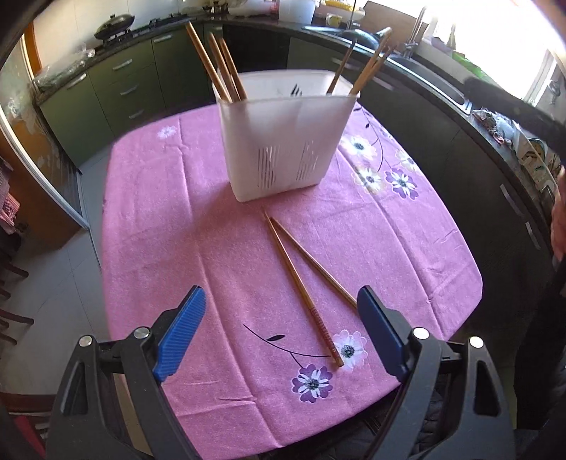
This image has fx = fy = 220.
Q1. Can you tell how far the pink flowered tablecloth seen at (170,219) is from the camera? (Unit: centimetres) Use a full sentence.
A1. From where the picture was taken, the pink flowered tablecloth seen at (170,219) is about 27.2cm away.

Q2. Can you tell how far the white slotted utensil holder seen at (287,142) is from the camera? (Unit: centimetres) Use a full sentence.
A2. From where the picture was taken, the white slotted utensil holder seen at (287,142) is about 21.5cm away.

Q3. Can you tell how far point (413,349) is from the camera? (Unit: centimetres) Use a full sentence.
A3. From where the picture was taken, point (413,349) is about 6.3cm away.

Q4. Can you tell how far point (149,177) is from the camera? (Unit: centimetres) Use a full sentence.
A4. From where the picture was taken, point (149,177) is about 30.2cm away.

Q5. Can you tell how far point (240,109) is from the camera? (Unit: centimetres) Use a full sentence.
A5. From where the picture was taken, point (240,109) is about 15.9cm away.

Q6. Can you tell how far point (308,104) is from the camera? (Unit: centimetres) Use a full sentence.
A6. From where the picture was taken, point (308,104) is about 17.6cm away.

